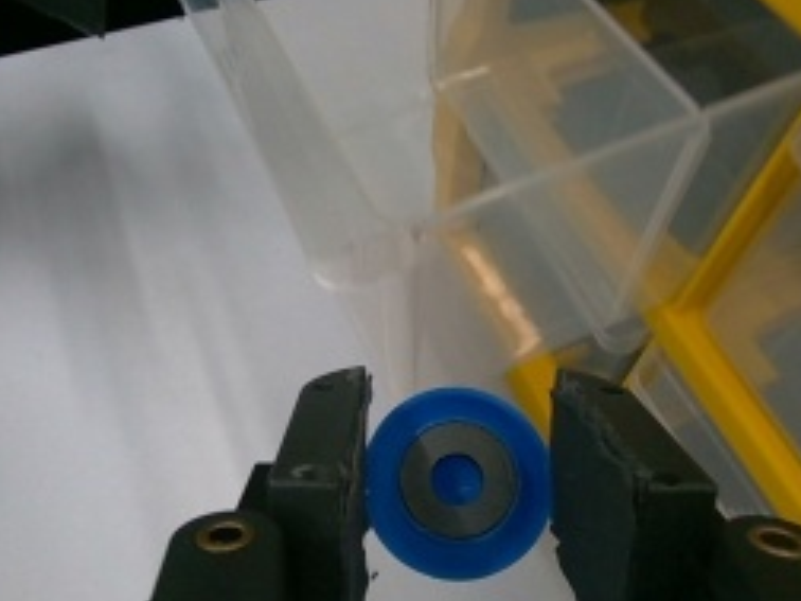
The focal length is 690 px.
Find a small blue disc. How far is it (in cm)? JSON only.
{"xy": [459, 462], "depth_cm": 8.9}
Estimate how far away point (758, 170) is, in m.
0.155
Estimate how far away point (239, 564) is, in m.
0.063
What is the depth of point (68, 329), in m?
0.336
